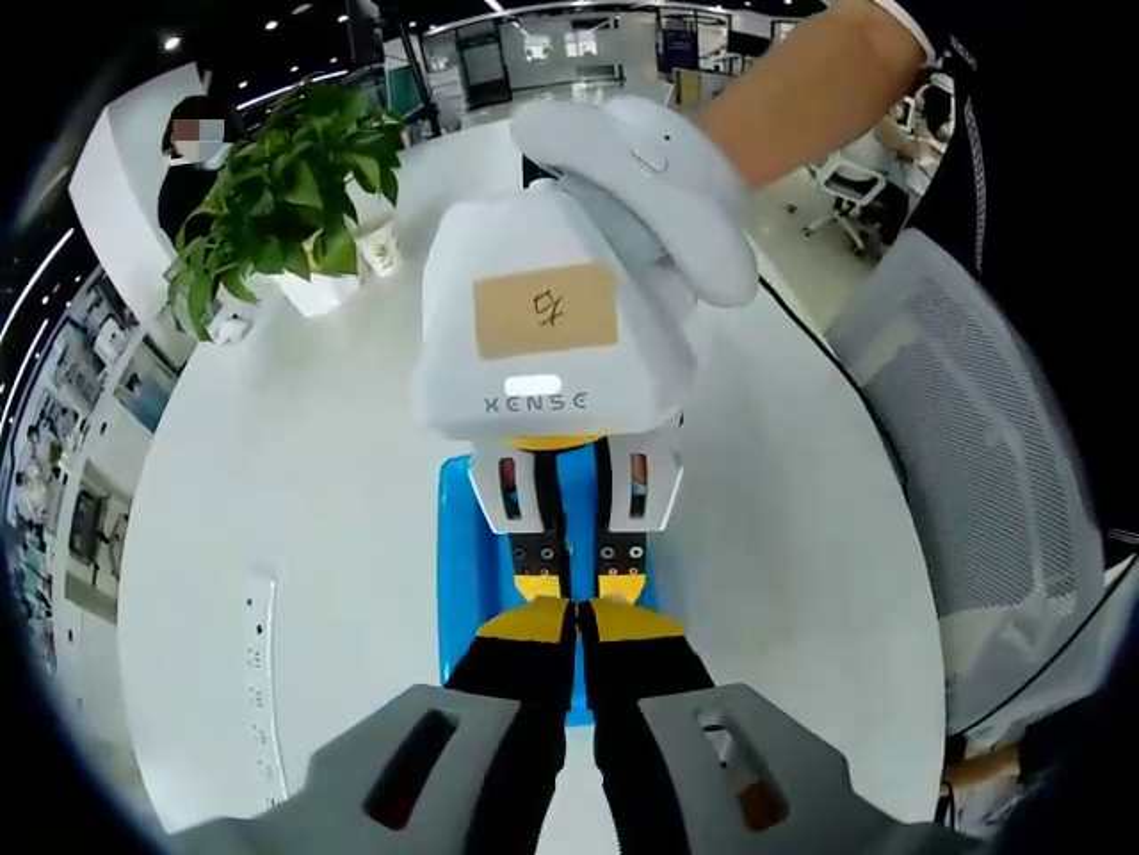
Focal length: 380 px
Tell me the distance between the blue container at (476,569) and the tan sticker at (547,310). 8.7 in.
length the tan sticker please 1.0 in.
Camera-to-blue container range? 9.5 in.
